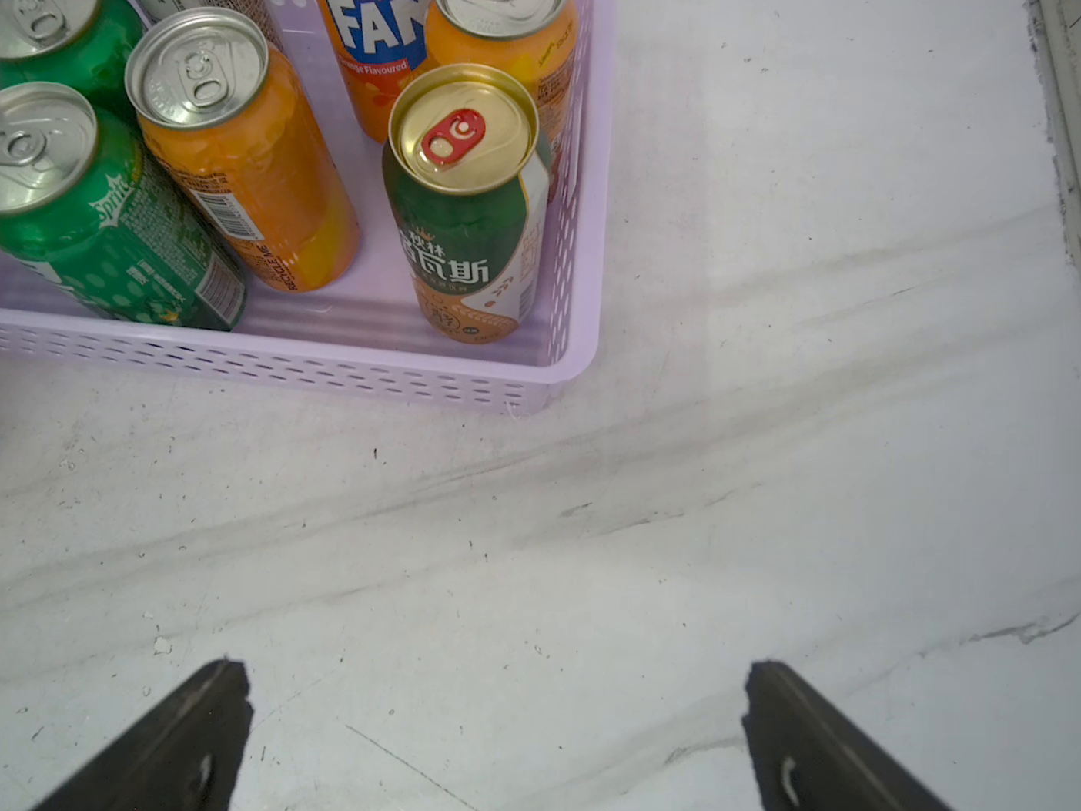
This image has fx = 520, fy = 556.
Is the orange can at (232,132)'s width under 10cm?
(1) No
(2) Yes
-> (2)
